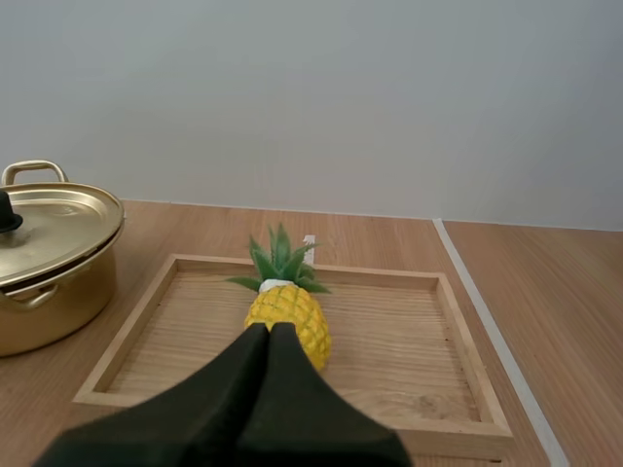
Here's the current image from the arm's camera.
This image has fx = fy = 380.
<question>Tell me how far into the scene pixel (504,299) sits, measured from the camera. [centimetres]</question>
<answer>36.0 centimetres.</answer>
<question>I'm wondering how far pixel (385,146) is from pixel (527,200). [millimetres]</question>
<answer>198 millimetres.</answer>
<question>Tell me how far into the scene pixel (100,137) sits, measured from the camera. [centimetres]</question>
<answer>45.0 centimetres.</answer>
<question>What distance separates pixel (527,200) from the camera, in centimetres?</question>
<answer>47.5 centimetres.</answer>
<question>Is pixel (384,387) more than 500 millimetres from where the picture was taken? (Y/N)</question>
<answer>N.</answer>
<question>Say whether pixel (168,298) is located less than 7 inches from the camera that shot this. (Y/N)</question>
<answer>N.</answer>
